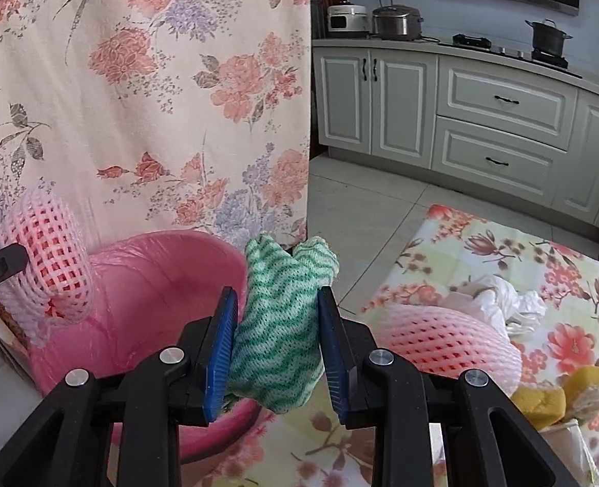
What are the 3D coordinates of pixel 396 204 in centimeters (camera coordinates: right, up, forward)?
(50.0, 19.5, 156.9)

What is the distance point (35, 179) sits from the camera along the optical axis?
263 millimetres

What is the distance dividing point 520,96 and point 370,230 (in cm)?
99.2

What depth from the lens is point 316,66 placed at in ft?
5.452

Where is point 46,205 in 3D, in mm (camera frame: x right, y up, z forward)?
(-176, 23, 169)

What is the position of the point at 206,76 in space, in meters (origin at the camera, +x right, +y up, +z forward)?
(-0.132, 0.241, 0.399)

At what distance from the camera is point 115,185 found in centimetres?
35.6

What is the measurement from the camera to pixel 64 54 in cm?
23.3

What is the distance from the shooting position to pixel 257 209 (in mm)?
587

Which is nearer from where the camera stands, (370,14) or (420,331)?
(420,331)

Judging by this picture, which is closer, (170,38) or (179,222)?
(170,38)

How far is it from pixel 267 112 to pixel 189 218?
0.230m

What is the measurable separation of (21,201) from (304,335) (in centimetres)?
21.3

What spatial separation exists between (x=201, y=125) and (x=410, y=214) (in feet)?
4.173

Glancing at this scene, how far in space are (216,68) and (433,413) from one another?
47.9 centimetres

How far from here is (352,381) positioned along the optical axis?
0.247 ft

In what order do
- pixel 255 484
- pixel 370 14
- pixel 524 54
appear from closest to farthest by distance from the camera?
1. pixel 255 484
2. pixel 524 54
3. pixel 370 14

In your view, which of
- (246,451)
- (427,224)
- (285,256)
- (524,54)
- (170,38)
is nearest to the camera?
(285,256)

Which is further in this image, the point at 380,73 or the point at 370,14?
the point at 370,14

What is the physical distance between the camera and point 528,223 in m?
1.348

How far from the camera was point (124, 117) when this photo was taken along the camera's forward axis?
0.322 meters

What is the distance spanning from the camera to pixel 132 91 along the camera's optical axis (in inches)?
12.19

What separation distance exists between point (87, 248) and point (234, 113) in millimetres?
304
